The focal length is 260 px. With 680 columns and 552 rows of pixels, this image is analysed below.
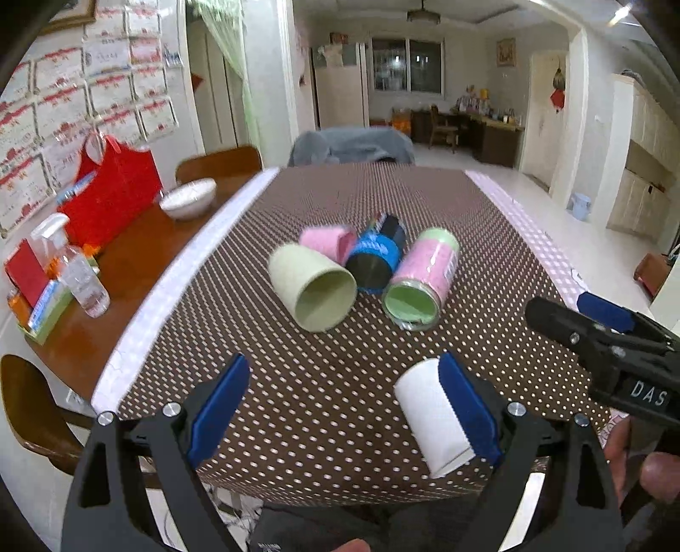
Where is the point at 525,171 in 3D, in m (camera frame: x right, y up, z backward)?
(2.823, 1.734, -3.011)

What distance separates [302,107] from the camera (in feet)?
7.500

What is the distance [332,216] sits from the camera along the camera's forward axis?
51.0cm

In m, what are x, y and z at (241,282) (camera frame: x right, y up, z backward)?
(-0.151, 0.004, -0.376)

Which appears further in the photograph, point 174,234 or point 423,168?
point 423,168

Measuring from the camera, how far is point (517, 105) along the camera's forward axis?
2.612 metres

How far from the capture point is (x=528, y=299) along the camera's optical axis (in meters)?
0.311

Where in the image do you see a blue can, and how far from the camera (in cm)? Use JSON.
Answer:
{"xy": [376, 263], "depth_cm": 31.1}

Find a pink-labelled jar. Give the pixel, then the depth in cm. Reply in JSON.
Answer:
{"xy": [420, 278], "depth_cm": 26.2}

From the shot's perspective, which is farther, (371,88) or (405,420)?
(371,88)

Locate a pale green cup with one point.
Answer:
[312,286]

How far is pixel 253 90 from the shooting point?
1763mm

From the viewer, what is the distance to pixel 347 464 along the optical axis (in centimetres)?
18.5

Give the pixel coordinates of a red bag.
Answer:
(113, 191)

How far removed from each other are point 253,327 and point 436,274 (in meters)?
0.224

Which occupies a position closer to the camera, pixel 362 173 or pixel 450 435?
pixel 450 435

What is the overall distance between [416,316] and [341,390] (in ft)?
0.396

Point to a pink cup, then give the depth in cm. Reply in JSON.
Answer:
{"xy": [327, 242], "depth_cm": 34.6}

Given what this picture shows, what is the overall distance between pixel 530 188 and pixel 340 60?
3.085m

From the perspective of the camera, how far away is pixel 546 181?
106.33 inches

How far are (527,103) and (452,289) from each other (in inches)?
165.04

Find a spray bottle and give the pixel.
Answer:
(78, 271)

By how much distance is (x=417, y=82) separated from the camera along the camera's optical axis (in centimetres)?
360.8
